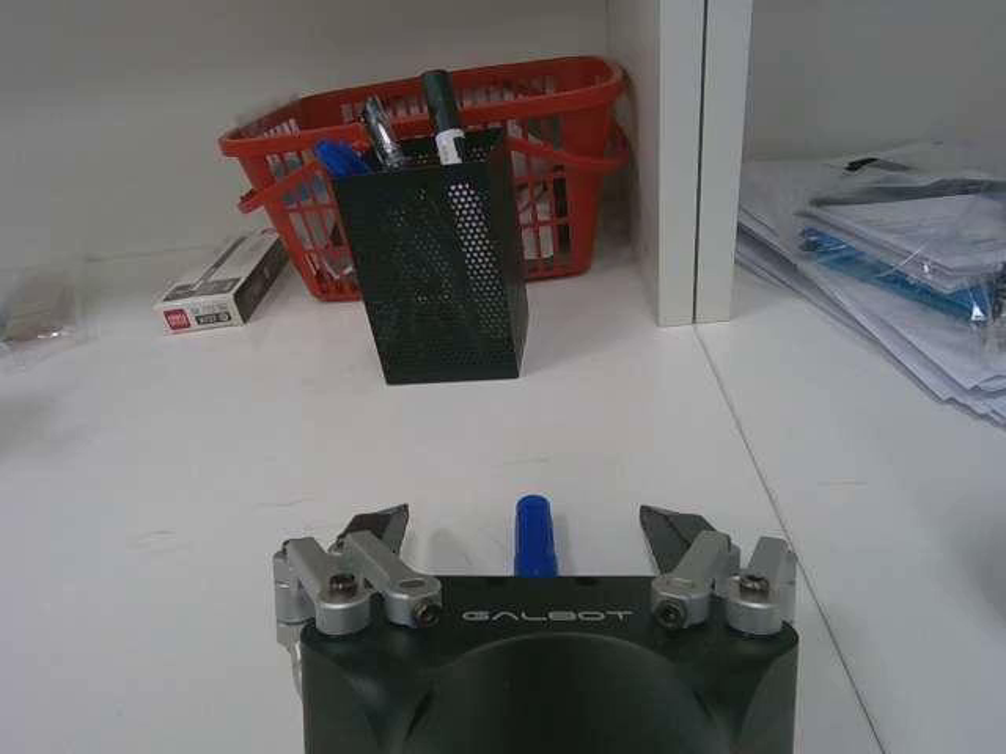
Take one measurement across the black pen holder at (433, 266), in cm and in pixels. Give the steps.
Physical span ~ 12.1 cm
Endpoints: (418, 138), (448, 380)
Span in pixels = sqrt((448 - 418)**2 + (380 - 138)**2) = 244 px
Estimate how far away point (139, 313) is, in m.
0.452
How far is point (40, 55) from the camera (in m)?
0.485
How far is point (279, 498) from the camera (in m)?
0.256
